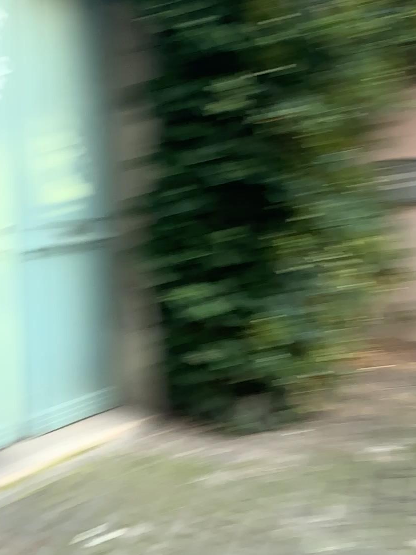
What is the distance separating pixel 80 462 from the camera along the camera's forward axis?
3324mm

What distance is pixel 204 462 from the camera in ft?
11.1

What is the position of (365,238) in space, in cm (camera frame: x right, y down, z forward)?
(70, -18, 359)

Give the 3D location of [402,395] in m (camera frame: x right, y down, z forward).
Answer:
(1.08, 0.66, 4.49)

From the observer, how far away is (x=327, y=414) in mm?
4121

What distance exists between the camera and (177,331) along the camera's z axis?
12.7 feet

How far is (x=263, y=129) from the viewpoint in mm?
3721

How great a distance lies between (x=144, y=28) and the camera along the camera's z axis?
3.55 m

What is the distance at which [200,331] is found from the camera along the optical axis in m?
3.96

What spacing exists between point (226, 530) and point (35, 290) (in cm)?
132

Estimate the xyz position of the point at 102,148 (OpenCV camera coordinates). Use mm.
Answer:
(-464, -570, 3485)

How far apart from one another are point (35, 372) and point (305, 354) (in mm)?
1287

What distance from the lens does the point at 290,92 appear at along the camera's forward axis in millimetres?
3628

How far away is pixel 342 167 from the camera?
3.67 metres
